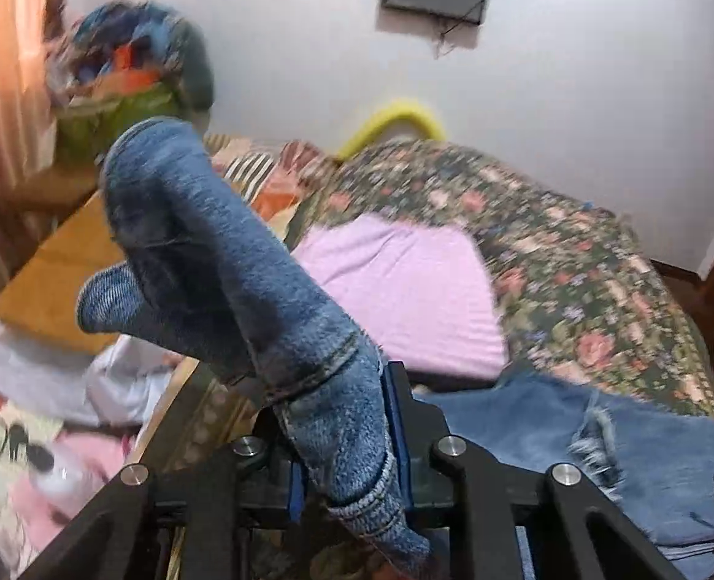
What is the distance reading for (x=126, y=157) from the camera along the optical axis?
2.76 inches

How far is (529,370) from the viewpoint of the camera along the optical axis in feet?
1.226

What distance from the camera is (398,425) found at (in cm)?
8.8

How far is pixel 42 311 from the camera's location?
41.9cm

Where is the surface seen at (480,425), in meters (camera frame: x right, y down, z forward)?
(0.094, 0.103, 0.265)

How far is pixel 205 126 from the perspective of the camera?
61.33 inches

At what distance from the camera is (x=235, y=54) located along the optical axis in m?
1.348

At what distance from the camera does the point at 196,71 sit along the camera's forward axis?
129.8 cm

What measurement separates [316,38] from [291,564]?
5.405ft

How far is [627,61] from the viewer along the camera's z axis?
1.142 metres

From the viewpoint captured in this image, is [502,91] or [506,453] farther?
[502,91]

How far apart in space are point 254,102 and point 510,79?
3.679ft

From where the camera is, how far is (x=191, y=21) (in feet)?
4.066

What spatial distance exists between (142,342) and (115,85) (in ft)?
4.101

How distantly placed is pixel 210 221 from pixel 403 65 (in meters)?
1.586

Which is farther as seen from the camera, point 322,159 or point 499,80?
point 499,80

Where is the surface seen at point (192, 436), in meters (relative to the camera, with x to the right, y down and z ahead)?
(-0.123, 0.111, 0.250)

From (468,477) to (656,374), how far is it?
0.510m

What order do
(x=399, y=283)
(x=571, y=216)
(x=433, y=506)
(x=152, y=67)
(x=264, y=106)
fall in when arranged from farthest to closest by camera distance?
1. (x=264, y=106)
2. (x=152, y=67)
3. (x=571, y=216)
4. (x=399, y=283)
5. (x=433, y=506)

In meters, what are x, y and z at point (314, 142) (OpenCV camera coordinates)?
(-0.187, -0.661, 1.592)

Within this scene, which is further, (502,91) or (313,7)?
(502,91)

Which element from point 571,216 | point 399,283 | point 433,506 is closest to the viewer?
point 433,506

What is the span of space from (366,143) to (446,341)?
1.377m
